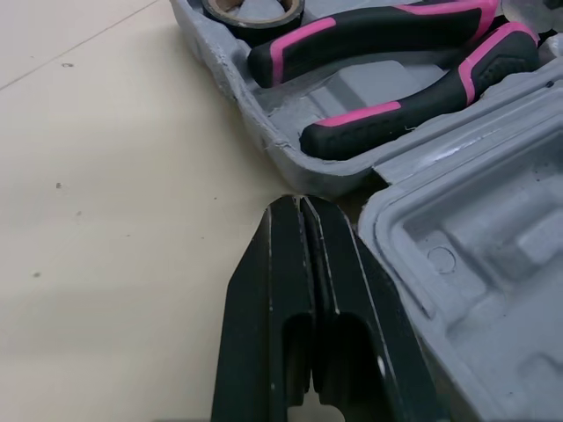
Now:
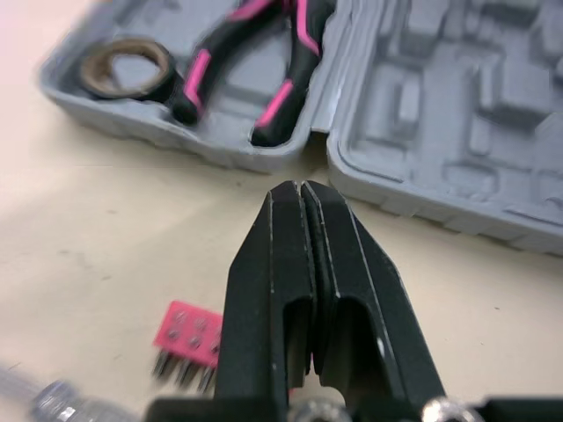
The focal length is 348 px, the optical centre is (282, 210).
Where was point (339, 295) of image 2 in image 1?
on the gripper
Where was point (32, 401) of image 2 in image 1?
out of view
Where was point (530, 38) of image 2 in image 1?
out of view
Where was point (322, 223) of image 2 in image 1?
on the gripper
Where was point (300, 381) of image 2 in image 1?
on the gripper
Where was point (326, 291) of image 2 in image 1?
on the gripper
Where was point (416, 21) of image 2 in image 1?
out of view
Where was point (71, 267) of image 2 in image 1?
out of view
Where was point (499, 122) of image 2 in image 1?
out of view
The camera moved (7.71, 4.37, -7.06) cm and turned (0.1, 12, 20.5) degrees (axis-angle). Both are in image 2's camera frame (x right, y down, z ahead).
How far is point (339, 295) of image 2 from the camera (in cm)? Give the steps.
Match in image 1: it moves with the camera, so can't triangulate
Estimated depth ≈ 5.7 cm
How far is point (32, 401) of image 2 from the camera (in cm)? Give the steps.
Match in image 1: out of view, so can't triangulate
Estimated depth ≈ 12.0 cm
